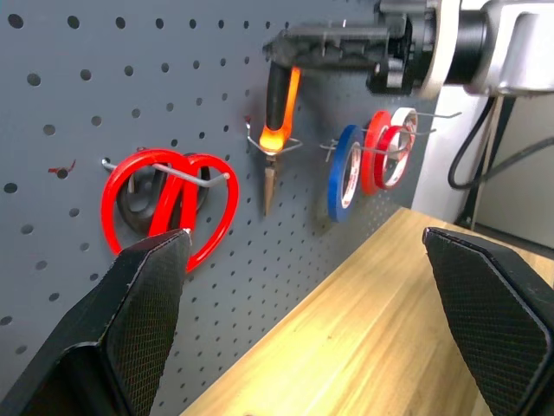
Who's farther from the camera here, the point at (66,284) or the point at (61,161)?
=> the point at (66,284)
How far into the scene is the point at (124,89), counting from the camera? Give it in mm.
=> ~199 mm
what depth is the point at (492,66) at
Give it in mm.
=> ~209 mm
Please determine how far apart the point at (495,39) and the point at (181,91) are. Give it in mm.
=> ~198 mm
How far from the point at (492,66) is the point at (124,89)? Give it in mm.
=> ~224 mm
